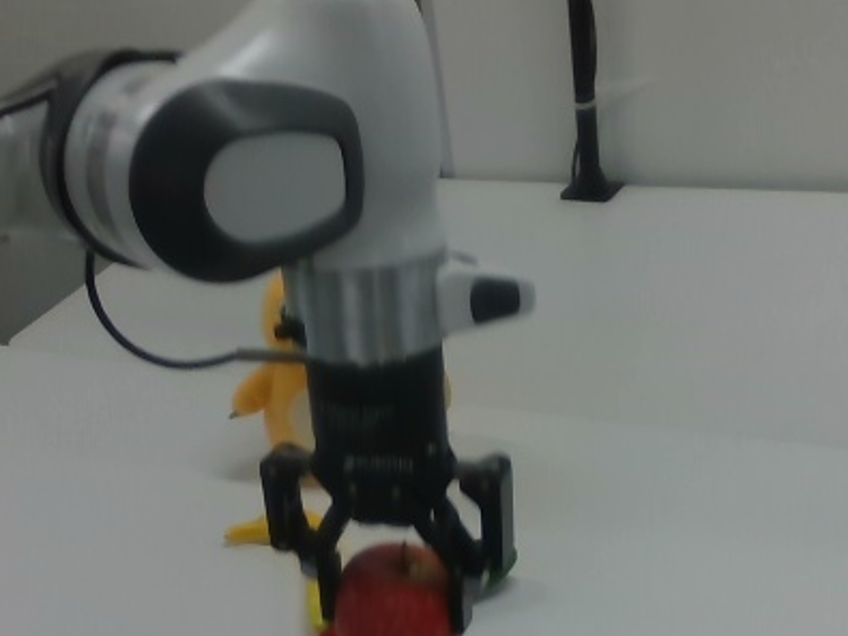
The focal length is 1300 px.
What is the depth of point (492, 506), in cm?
69.9
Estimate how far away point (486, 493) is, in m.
0.70
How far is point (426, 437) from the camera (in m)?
0.69
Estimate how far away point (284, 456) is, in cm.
74.1
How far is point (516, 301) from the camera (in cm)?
69.3
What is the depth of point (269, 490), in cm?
74.1
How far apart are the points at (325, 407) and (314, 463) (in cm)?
5.3
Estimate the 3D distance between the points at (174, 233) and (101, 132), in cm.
6.3
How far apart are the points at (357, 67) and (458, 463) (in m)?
0.22
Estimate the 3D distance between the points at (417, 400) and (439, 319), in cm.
4.4
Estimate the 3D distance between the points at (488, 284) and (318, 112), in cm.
14.1
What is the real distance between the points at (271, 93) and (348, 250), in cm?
8.8
